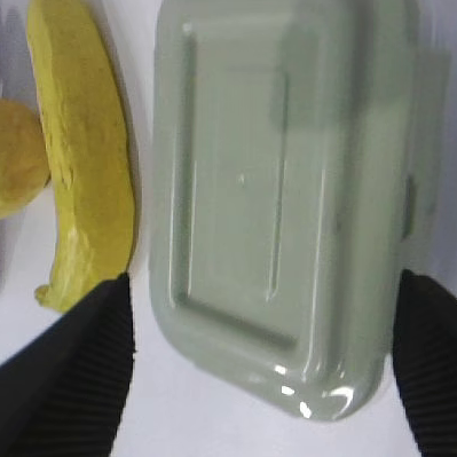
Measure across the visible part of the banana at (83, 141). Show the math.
Actual size ≈ 4.1 cm
Edges: (46, 143), (127, 140)
Size in the image = sqrt((127 - 46)^2 + (143 - 140)^2) = 81 px
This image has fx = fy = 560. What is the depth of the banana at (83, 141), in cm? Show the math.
Depth = focal length * actual size / size in the image = 560 * 4.1 / 81 = 28.3 cm
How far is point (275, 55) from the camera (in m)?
0.170
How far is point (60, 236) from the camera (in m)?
0.303
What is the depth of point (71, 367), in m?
0.086
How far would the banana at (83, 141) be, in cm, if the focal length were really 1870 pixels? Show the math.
Depth = focal length * actual size / size in the image = 1870 * 4.1 / 81 = 94.7 cm
